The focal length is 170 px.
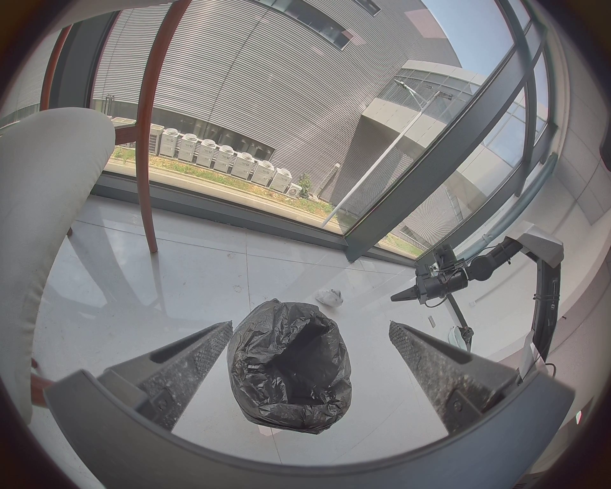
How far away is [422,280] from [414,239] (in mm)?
1333

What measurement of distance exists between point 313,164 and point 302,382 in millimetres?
718

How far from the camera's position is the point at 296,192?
728 millimetres

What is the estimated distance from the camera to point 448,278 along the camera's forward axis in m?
0.307

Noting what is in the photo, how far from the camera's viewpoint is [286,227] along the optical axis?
30.67 inches

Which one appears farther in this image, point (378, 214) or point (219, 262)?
point (378, 214)

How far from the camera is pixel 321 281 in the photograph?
2.509 feet

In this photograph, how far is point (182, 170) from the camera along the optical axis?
0.498 metres

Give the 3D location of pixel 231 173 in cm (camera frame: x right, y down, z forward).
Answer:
(-28.6, -27.3, 57.6)

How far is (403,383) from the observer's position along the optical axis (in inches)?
23.90

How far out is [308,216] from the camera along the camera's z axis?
0.852 meters

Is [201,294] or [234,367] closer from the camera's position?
[234,367]

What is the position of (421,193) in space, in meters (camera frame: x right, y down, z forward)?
(0.575, -0.252, 0.694)

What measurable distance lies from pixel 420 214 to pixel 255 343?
1.427 metres

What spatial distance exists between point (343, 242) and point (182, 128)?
0.974 metres

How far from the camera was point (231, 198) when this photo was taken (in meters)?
0.657

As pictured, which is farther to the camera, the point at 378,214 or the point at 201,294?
the point at 378,214

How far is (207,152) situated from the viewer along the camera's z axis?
0.484 metres

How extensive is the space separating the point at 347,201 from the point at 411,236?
95.0 centimetres

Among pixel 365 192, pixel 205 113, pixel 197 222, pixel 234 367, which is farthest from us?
pixel 365 192

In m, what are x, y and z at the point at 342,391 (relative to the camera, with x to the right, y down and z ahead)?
(0.065, 0.262, 0.230)

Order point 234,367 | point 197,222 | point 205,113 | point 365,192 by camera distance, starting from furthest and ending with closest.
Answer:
1. point 365,192
2. point 197,222
3. point 205,113
4. point 234,367

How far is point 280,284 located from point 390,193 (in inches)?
29.49
